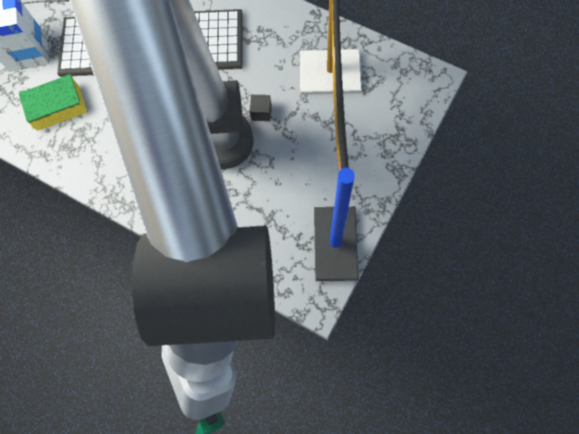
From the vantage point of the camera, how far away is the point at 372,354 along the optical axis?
5.571ft

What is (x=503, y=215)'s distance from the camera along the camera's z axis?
71.41 inches

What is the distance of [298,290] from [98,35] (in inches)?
25.48

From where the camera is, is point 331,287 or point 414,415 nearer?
point 331,287

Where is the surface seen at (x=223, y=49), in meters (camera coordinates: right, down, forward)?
(-0.126, -0.322, 1.060)

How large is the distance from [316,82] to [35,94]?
52.0 cm

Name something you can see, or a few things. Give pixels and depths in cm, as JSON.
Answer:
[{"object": "block", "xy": [261, 108], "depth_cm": 99.8}, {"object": "sponge", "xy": [52, 102], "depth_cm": 101.3}]

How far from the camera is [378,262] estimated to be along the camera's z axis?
5.851ft

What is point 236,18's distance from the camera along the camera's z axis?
3.544 feet

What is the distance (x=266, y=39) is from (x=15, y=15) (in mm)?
450

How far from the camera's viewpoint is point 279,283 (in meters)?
0.937

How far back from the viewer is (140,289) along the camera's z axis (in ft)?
1.191

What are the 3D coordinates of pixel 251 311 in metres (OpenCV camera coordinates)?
(-0.025, 0.062, 0.364)

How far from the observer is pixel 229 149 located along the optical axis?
0.977m

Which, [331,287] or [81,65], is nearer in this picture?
[331,287]

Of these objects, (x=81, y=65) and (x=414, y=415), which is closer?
(x=81, y=65)

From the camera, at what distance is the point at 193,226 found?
1.197 feet

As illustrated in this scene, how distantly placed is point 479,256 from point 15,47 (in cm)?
141.9
